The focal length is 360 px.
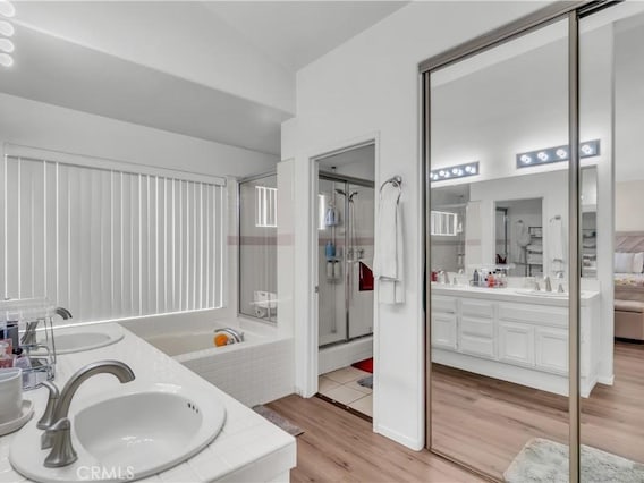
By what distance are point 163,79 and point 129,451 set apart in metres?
2.18

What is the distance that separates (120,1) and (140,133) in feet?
4.01

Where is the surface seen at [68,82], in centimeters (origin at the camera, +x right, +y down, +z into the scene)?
(-168, -106, 235)

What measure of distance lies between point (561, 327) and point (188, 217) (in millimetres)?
3129

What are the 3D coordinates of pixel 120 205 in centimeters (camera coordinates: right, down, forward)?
(-176, -31, 309)

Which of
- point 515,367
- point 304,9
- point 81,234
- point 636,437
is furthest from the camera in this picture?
point 81,234

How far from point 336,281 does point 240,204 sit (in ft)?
4.36

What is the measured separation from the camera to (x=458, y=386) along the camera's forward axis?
221 cm

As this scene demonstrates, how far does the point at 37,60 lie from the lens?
209cm

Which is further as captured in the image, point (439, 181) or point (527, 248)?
point (439, 181)

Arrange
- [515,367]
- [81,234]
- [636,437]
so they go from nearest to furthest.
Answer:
[636,437] < [515,367] < [81,234]

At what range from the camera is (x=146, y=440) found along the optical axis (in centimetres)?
117

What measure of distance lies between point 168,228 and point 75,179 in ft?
2.76

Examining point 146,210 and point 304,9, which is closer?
point 304,9

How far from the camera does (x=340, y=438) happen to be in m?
2.37

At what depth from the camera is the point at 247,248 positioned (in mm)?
3797

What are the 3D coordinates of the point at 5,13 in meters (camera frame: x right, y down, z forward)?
(-1.33, -0.96, 1.48)

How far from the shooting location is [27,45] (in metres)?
1.95

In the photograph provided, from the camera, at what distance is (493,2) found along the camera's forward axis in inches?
74.8

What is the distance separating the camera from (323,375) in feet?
11.4

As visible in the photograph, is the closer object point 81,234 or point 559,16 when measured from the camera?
point 559,16

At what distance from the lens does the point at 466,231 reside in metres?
2.17

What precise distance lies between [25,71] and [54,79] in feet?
0.49
